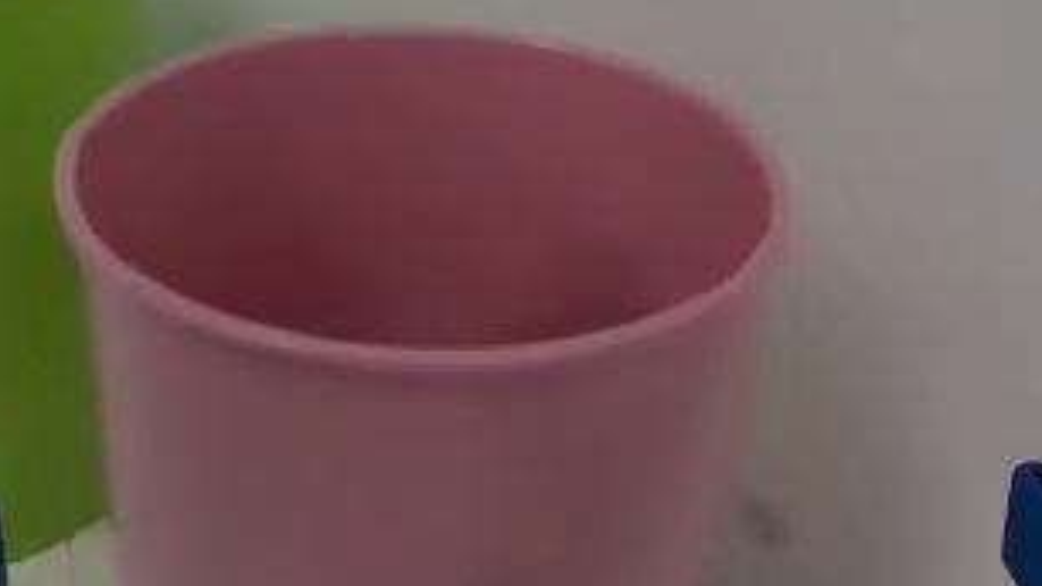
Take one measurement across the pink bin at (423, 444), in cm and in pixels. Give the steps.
True size ≈ 13.5 cm
Edge pixels: (128, 581), (721, 495)
Size in pixels = √((721 − 128)² + (581 − 495)²) = 599 px
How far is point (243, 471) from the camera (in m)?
0.256
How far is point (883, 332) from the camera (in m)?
0.401
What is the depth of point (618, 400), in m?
0.250
